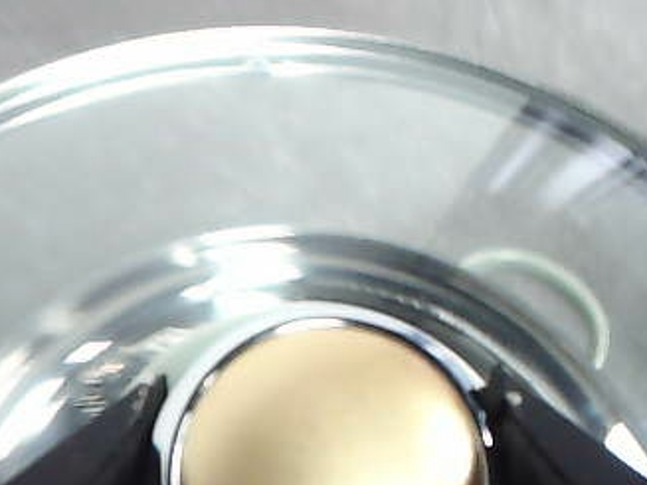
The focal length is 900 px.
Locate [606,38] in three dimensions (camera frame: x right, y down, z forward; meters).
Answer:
(0.215, -0.155, 0.681)

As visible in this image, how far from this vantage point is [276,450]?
10.3 centimetres

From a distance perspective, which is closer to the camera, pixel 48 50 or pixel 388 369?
pixel 388 369

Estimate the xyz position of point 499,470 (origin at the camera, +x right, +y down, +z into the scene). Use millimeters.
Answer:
(22, 29, 115)

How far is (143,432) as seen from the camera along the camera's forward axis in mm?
111

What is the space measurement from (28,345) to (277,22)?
1.692 ft

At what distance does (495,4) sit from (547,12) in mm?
40

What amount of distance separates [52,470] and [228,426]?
0.065 feet

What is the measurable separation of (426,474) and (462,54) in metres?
0.588

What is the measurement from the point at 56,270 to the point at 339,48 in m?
0.081

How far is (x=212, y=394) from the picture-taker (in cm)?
10.6

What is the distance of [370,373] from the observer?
0.108m

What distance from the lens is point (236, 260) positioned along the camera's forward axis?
0.198 m

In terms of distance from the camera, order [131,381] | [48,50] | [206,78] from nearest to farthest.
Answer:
[131,381] < [206,78] < [48,50]

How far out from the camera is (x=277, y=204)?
0.709 ft

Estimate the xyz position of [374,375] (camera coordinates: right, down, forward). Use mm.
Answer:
(6, 16, 108)

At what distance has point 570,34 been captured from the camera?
68.2 cm

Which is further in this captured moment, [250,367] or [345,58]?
[345,58]

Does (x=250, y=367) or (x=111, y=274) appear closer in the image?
(x=250, y=367)

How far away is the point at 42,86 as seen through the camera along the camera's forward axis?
18.9 centimetres

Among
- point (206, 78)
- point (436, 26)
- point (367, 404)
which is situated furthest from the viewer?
point (436, 26)

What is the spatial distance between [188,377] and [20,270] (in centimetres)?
9.5

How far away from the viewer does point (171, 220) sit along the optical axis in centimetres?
20.1
